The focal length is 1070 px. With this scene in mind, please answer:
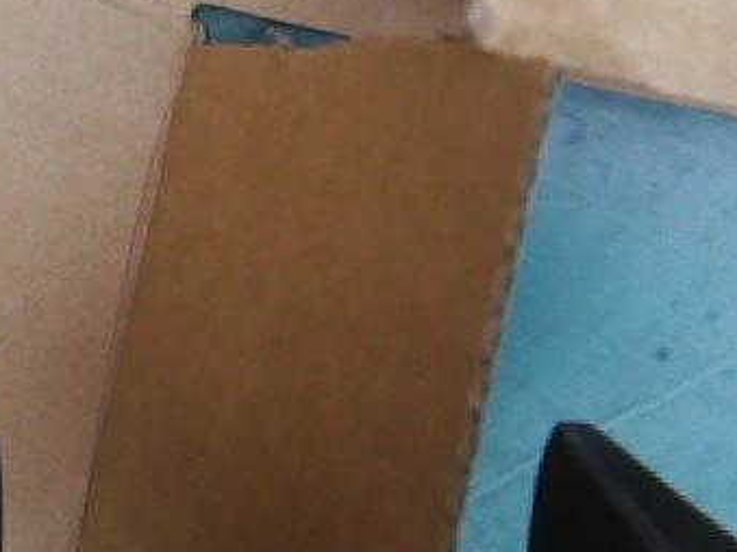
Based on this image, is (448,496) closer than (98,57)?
Yes

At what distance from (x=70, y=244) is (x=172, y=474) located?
4.3cm

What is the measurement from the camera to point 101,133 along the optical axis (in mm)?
161

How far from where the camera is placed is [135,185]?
16.3 centimetres

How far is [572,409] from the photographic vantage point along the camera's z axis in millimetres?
174

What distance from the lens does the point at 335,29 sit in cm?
16.0

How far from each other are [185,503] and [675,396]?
0.080 metres

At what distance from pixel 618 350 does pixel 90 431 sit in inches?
3.31

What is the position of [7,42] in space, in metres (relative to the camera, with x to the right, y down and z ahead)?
(-0.055, -0.036, 0.158)

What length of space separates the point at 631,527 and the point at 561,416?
76 millimetres

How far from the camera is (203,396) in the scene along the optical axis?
0.139 meters

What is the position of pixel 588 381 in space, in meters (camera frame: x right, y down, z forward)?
(0.034, 0.016, 0.174)

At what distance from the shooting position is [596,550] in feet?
0.348

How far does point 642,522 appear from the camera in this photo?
0.100 metres

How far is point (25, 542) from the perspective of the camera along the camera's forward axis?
173mm

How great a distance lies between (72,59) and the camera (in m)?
0.159

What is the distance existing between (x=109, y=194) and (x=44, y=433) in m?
0.040

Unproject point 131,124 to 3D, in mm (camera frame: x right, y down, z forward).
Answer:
(-36, -23, 161)
